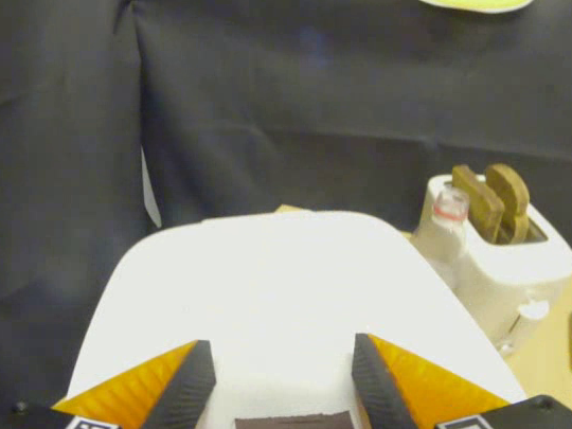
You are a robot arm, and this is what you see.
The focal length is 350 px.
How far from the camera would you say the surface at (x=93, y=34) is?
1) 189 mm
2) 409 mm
2
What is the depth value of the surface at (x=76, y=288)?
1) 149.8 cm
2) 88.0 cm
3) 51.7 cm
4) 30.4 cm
3
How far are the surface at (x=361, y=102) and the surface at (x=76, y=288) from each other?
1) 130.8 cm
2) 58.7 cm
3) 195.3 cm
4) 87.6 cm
2
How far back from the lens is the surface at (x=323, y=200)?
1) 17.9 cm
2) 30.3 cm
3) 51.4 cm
3
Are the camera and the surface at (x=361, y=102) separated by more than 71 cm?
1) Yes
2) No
2
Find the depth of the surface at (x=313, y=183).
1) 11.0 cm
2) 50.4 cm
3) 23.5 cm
2
